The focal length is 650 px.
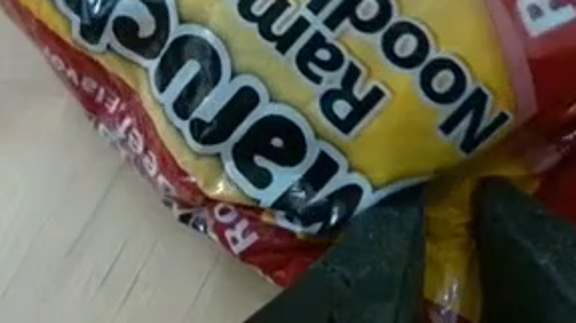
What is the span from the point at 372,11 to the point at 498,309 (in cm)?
4.5

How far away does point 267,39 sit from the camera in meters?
0.09

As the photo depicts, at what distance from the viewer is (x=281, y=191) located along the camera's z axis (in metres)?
0.10

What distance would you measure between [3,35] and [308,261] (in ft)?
0.30

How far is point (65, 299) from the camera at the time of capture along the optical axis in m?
0.12

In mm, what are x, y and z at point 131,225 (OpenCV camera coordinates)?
(-27, 11, 122)

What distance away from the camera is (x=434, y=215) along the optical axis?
0.321ft

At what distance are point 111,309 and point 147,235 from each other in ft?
0.04

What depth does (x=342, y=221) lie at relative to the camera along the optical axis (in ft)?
0.31

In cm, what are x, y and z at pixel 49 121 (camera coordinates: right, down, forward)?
(-4.6, -0.8, 13.5)

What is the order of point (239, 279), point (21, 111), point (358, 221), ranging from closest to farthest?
1. point (358, 221)
2. point (239, 279)
3. point (21, 111)

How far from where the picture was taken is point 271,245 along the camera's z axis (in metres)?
0.10

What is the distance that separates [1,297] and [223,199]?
0.05 metres

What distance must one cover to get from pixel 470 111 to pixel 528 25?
15mm

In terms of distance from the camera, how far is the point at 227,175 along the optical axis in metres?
0.10

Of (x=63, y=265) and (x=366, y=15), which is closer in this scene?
(x=366, y=15)

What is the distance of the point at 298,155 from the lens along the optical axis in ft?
0.31

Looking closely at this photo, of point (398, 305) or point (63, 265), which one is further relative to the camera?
point (63, 265)

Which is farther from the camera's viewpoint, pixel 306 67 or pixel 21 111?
pixel 21 111

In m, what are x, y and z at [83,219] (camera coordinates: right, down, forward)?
(-0.036, 0.010, 0.124)

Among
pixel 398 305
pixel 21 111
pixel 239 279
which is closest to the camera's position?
pixel 398 305

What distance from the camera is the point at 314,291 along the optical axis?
0.07 metres
